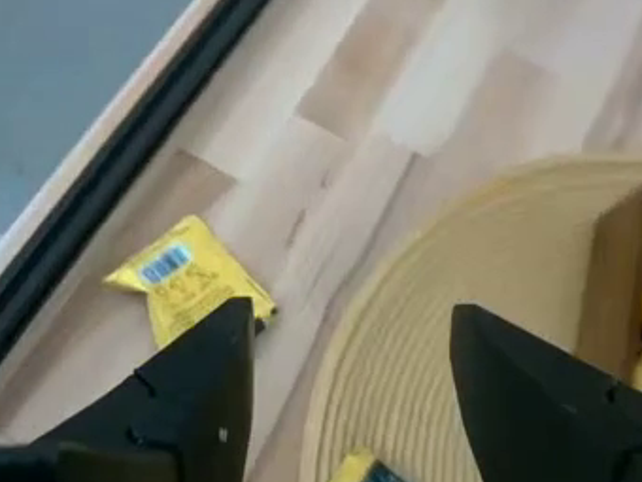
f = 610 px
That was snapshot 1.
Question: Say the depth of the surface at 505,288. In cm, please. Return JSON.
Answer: {"value_cm": 33.3}

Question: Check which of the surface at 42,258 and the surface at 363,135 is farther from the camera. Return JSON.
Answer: {"value": "surface at 363,135"}

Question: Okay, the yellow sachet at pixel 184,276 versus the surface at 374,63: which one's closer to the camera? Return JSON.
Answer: {"value": "yellow sachet at pixel 184,276"}

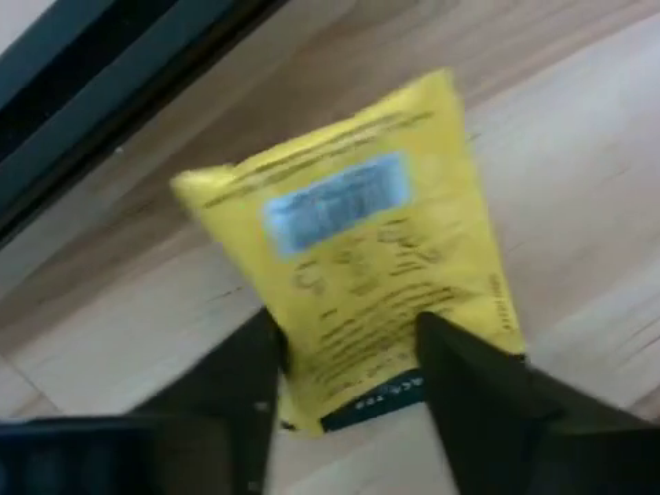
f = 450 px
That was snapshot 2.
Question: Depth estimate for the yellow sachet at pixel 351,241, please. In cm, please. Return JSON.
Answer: {"value_cm": 8.3}

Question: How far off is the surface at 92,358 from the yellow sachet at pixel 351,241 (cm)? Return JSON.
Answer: {"value_cm": 6.4}

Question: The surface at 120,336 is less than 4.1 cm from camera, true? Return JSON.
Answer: {"value": false}

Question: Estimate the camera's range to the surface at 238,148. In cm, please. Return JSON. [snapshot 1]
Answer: {"value_cm": 34.9}

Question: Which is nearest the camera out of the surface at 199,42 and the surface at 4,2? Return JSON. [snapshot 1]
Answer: {"value": "surface at 199,42"}

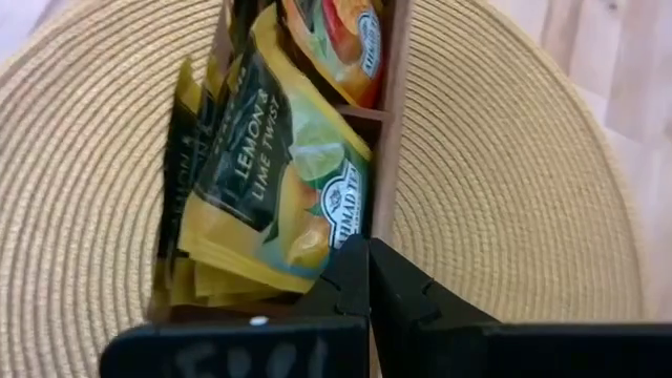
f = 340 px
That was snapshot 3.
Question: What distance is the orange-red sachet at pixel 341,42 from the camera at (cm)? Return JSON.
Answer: {"value_cm": 12.4}

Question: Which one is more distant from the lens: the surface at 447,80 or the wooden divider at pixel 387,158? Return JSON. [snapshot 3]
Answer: {"value": "surface at 447,80"}

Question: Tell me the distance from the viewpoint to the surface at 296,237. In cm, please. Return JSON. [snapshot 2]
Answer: {"value_cm": 8.1}

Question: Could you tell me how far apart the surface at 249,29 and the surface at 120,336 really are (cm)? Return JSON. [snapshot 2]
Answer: {"value_cm": 6.8}

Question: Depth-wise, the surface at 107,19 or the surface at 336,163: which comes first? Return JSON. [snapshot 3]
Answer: {"value": "surface at 336,163"}

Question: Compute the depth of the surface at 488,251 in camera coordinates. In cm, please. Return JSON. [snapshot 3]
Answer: {"value_cm": 18.4}

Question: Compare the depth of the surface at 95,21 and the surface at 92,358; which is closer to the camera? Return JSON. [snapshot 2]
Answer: {"value": "surface at 95,21"}

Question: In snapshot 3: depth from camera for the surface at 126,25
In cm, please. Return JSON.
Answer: {"value_cm": 17.6}

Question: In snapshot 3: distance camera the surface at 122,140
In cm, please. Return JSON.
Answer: {"value_cm": 16.4}

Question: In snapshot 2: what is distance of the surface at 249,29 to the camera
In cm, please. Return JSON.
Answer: {"value_cm": 7.9}

